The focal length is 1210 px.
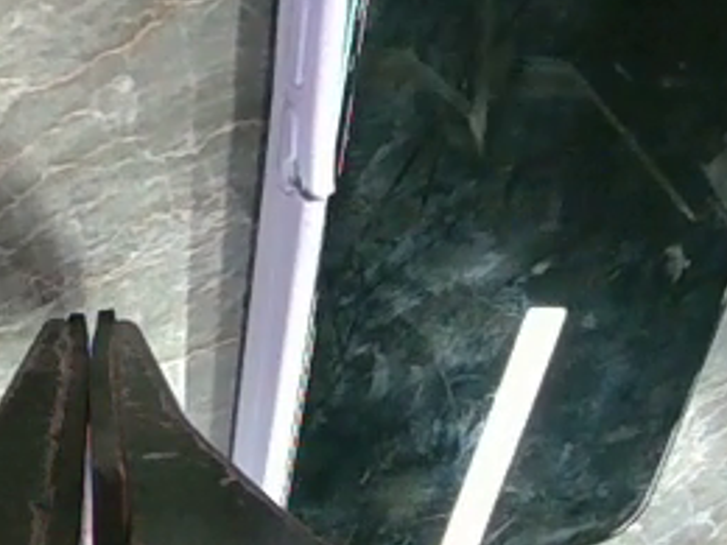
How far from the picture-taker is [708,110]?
0.572 ft

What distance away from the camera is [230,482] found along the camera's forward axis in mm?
96

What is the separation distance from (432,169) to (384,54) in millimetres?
19

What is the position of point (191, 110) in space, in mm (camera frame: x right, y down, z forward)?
(-21, -20, 146)

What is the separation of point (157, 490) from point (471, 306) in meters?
0.087

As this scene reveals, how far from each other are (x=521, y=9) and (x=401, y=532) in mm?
87

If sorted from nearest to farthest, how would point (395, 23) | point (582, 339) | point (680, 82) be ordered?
1. point (395, 23)
2. point (680, 82)
3. point (582, 339)

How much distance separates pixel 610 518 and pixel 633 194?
7.0 centimetres

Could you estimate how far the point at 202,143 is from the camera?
0.150 meters

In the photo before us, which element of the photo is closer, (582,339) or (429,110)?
(429,110)

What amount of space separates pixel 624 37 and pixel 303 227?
0.047m

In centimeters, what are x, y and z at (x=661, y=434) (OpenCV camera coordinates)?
(4.7, 2.6, 21.4)

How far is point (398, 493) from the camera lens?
189 millimetres

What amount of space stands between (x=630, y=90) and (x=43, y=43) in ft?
0.253

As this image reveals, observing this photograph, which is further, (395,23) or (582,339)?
(582,339)

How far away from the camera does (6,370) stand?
15.1 centimetres

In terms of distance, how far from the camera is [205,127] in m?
0.149

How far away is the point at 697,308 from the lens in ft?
0.655

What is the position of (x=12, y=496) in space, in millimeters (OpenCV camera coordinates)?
(-26, 17, 89)

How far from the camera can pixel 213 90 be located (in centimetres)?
14.7

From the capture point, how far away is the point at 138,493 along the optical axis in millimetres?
91

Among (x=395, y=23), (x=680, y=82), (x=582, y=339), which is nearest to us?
(x=395, y=23)
